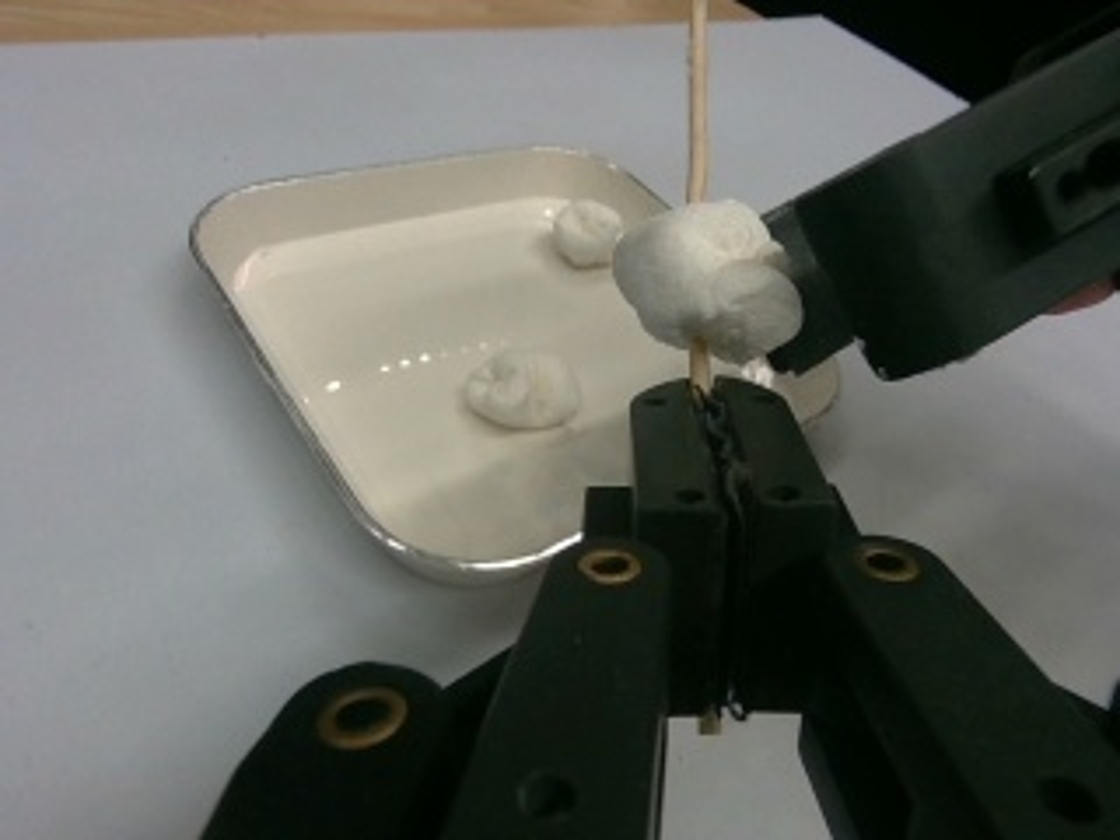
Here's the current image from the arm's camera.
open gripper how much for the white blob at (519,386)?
2.0 cm
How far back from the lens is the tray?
23.9 cm
